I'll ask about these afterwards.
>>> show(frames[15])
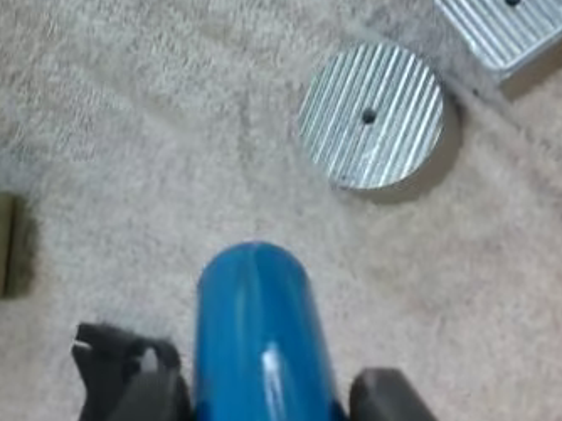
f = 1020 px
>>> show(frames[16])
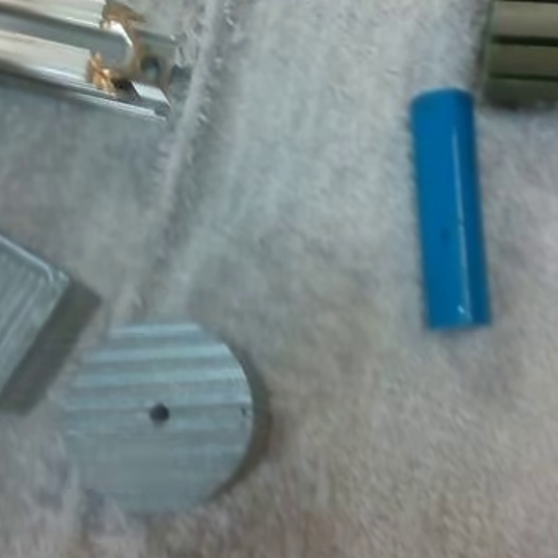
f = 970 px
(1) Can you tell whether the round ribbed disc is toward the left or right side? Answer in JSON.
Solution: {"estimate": "left"}
